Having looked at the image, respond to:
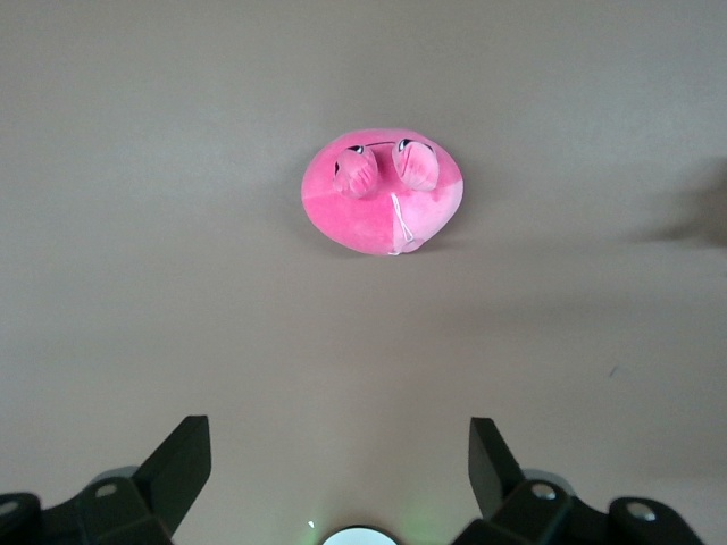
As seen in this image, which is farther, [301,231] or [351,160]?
[301,231]

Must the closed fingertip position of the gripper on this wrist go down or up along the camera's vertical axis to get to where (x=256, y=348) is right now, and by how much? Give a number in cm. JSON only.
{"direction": "down", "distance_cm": 4.3}

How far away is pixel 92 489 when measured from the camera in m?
0.104

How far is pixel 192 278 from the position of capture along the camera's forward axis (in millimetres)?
642

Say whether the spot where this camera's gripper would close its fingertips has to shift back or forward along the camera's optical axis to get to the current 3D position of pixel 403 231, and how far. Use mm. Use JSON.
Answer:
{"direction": "forward", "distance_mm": 322}

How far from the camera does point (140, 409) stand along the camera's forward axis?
2.254ft

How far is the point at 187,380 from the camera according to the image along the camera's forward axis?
0.673m

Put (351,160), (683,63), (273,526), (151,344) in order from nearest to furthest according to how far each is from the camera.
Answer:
1. (351,160)
2. (683,63)
3. (151,344)
4. (273,526)

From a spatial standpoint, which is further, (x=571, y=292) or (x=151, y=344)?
(x=151, y=344)

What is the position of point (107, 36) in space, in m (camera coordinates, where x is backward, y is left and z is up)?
(-0.584, 0.348, 0.322)

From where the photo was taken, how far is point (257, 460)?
0.693 meters

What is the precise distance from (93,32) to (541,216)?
2.135 ft

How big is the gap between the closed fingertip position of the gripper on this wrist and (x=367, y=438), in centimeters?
54.3

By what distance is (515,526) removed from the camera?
9.1 cm

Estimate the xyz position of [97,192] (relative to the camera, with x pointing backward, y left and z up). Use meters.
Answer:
(-0.625, 0.386, 0.122)

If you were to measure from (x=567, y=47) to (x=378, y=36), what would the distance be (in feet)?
0.790

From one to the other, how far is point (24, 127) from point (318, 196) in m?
0.456

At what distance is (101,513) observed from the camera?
0.097 metres

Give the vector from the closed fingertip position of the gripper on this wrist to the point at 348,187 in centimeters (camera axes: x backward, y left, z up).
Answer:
(-26.5, 0.8, 14.9)

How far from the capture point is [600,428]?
0.650 metres

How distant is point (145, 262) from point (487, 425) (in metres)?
0.614

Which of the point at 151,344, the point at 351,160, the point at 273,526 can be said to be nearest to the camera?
the point at 351,160

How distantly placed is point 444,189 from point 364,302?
0.728 feet

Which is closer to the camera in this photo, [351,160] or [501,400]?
[351,160]

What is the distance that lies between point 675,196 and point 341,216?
451 mm

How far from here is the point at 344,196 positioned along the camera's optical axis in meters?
0.464

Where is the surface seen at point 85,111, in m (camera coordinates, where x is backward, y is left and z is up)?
(-0.604, 0.390, 0.229)
